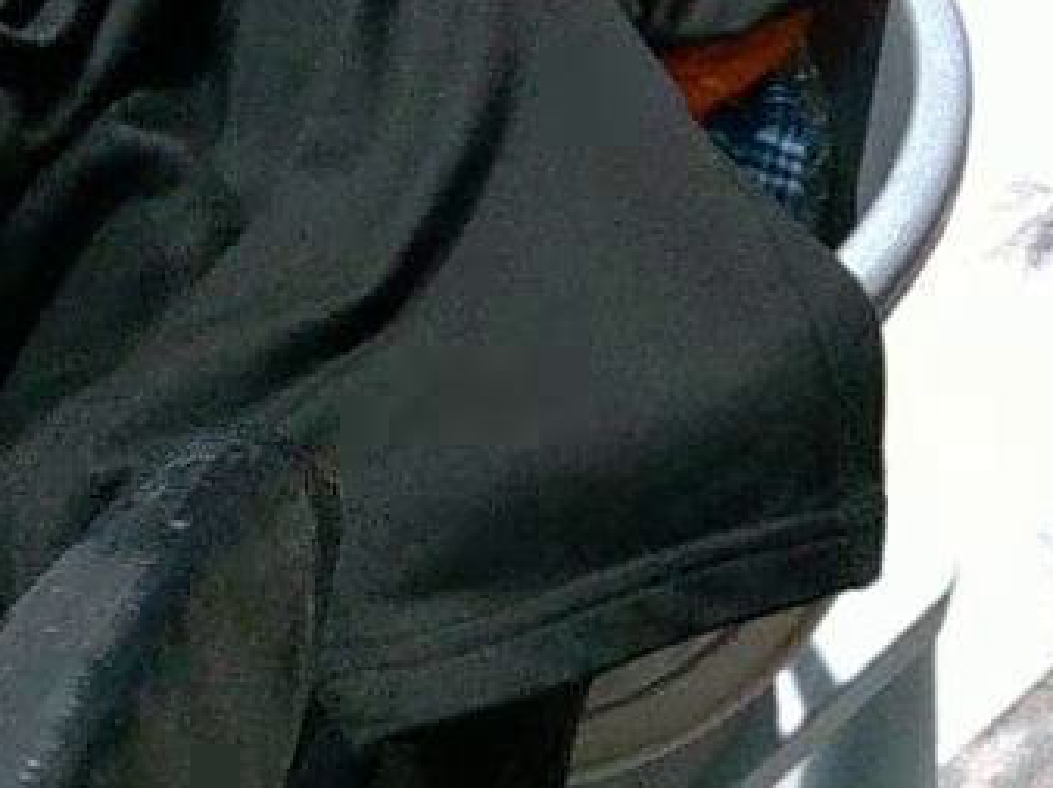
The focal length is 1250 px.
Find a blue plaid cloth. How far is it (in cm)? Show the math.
Pixel: (774, 129)
Endpoints: (754, 87), (824, 198)
Size in the image = √((824 − 754)² + (198 − 87)²) = 131 px
Physical size ≈ 3.7 cm
Depth = focal length × physical size ÷ size in the image = 1250 × 3.7 ÷ 131 = 35.3 cm
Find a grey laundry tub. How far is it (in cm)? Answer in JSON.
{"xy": [892, 42], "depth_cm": 33.5}
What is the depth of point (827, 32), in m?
0.352
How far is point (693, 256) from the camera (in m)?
0.255
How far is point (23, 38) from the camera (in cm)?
26.5
